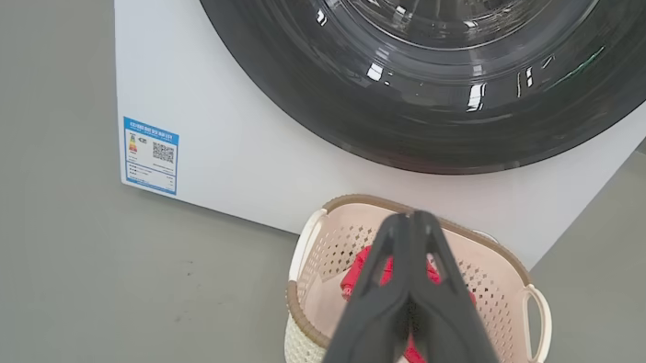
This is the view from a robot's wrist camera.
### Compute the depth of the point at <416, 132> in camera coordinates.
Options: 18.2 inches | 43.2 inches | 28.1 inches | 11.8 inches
18.2 inches

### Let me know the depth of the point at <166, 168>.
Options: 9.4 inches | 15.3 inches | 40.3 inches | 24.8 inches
24.8 inches

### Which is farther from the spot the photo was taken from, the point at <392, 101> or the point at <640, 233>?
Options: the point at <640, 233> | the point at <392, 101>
the point at <640, 233>

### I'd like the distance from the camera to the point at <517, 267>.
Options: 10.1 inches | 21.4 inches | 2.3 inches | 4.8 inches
21.4 inches

